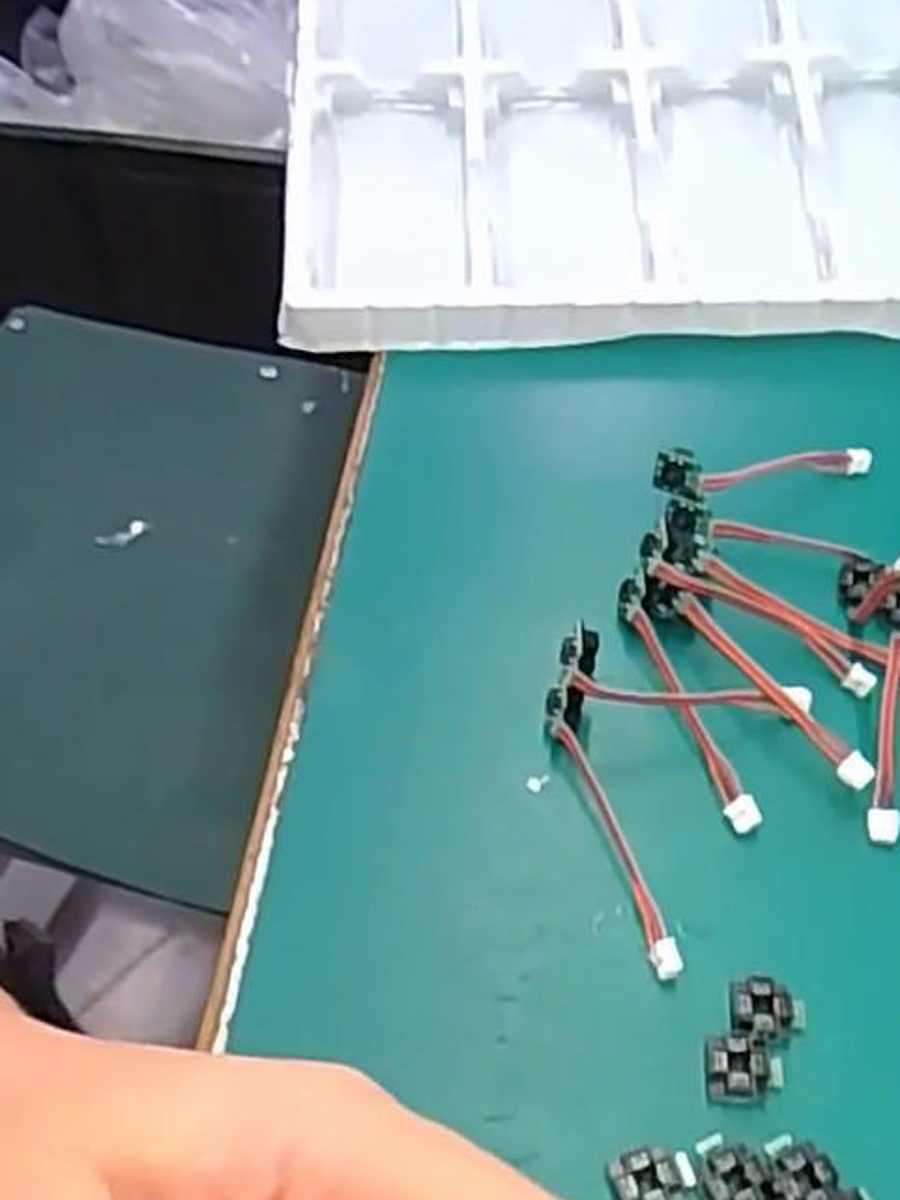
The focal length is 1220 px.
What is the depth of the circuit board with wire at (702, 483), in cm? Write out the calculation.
Opposite edges: (653, 474), (869, 472)
Physical span ~ 7.3 cm
Apparent span = sqrt((869 - 653)**2 + (474 - 472)**2) = 216 px
Distance = focal length * physical span / apparent span = 1220 * 7.3 / 216 = 41.2 cm
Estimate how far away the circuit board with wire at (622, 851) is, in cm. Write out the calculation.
Opposite edges: (553, 686), (669, 982)
Physical span ~ 8.5 cm
Apparent span = sqrt((669 - 553)**2 + (982 - 686)**2) = 318 px
Distance = focal length * physical span / apparent span = 1220 * 8.5 / 318 = 32.6 cm
